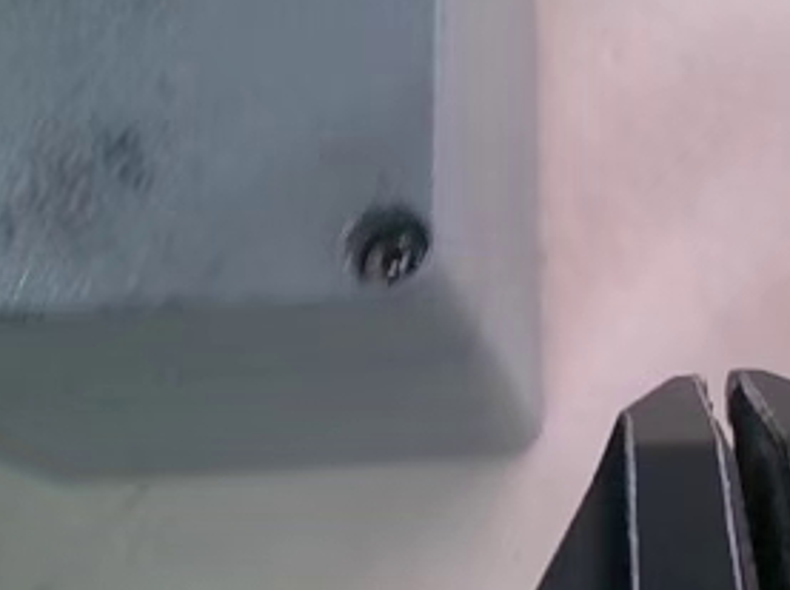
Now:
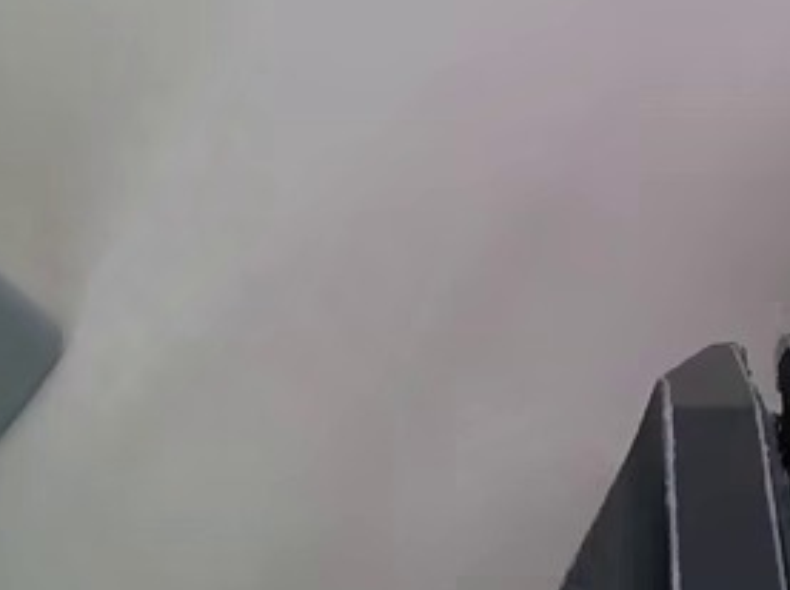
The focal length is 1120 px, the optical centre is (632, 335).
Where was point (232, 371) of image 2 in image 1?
[674, 284]
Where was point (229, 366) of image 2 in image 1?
[673, 278]
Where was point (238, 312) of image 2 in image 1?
[690, 231]
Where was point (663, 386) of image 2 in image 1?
on the gripper
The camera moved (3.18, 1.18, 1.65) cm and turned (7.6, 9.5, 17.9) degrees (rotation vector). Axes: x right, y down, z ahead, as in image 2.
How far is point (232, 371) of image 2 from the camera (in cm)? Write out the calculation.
Same point in image 1: (674, 284)
Lens distortion: small
Without the rotation = (674, 284) rotated by (-7.6, -9.5, -17.9) degrees = (495, 449)
Parallax in x = 495 - 232 = 263 px
Pixels from centre = 495 - 632 = -137 px
Depth = (focal length × move right - pixels from centre × move ahead) / parallax = (1120 × 3.18 - (-137) × 1.65) / 263 = (3561.6 - (-226.05)) / 263 = 3787.65 / 263 = 14.4 cm
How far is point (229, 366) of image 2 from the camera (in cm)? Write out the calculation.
Same point in image 1: (673, 278)
Lens distortion: small
Without the rotation = (673, 278) rotated by (-7.6, -9.5, -17.9) degrees = (493, 444)
Parallax in x = 493 - 229 = 264 px
Pixels from centre = 493 - 632 = -139 px
Depth = (focal length × move right - pixels from centre × move ahead) / parallax = (1120 × 3.18 - (-139) × 1.65) / 264 = (3561.6 - (-229.35)) / 264 = 3790.95 / 264 = 14.4 cm
